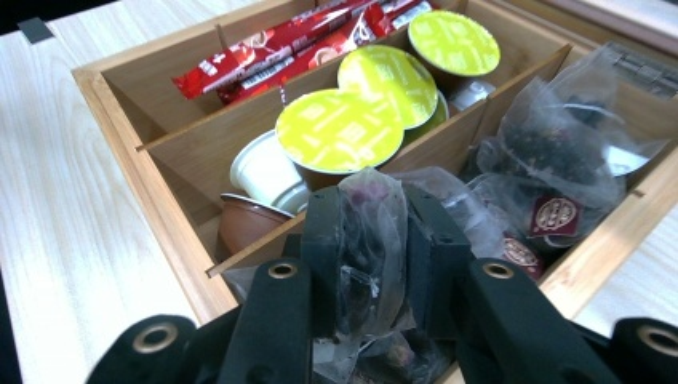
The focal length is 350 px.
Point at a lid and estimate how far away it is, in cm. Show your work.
Location: (453, 42)
Endpoints: (411, 21), (498, 65)
Size in the image = √((498 - 411)² + (65 - 21)²) = 97 px
Real size ≈ 5.3 cm
Depth = focal length · real size / size in the image = 350 · 5.3 / 97 = 19.1 cm
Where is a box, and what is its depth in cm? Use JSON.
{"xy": [178, 140], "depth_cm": 15.2}
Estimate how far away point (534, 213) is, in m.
0.151
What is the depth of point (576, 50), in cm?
18.2
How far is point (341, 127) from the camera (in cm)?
14.1
